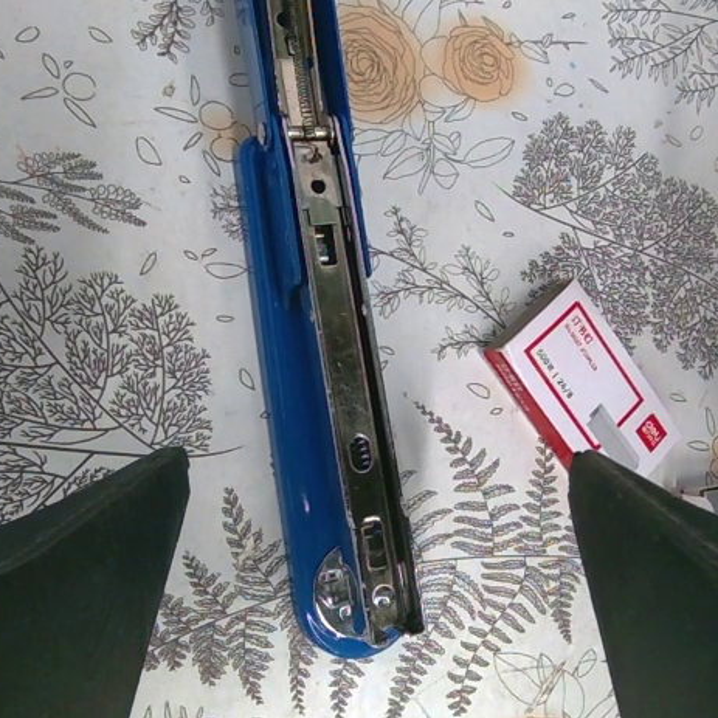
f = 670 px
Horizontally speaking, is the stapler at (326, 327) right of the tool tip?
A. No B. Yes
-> A.
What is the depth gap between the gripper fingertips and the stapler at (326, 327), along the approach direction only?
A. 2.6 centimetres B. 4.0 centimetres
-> B.
